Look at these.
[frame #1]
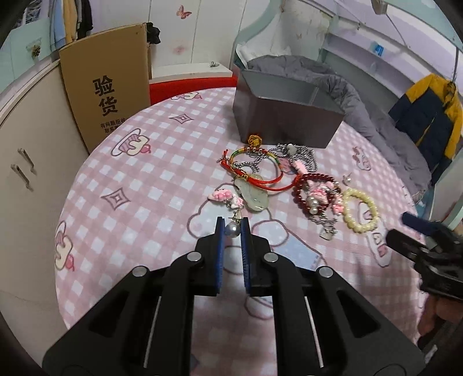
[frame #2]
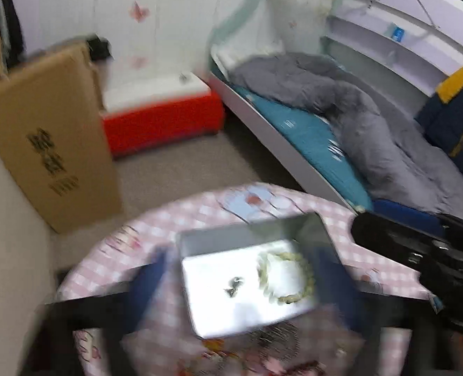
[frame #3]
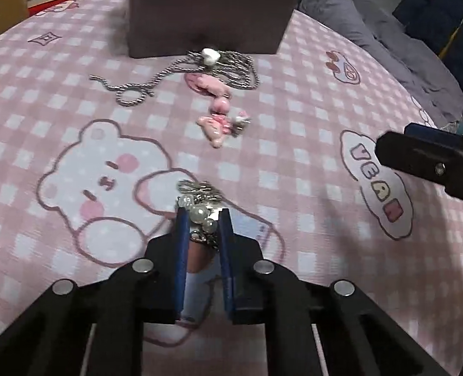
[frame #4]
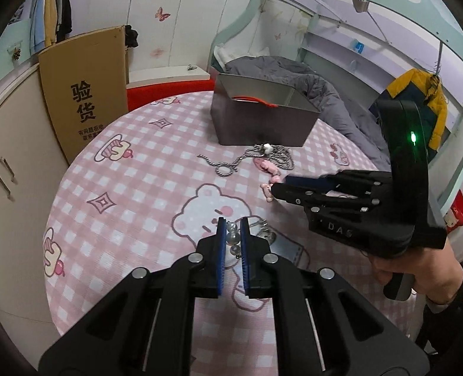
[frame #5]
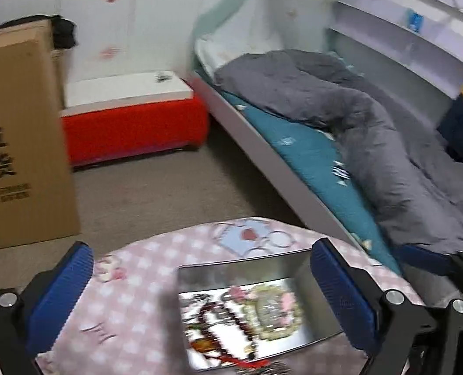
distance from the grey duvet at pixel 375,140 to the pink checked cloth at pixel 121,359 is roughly 0.985 metres
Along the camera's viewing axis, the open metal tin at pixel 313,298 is 0.261 metres out.
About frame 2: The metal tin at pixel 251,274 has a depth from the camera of 0.226 metres.
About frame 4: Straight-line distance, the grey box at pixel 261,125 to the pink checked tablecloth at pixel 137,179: 0.164 metres.
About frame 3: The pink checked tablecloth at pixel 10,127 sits 0.121 metres from the camera.
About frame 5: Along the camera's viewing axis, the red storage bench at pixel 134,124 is 1.223 metres out.
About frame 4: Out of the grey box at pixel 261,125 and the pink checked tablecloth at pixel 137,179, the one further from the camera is the grey box.
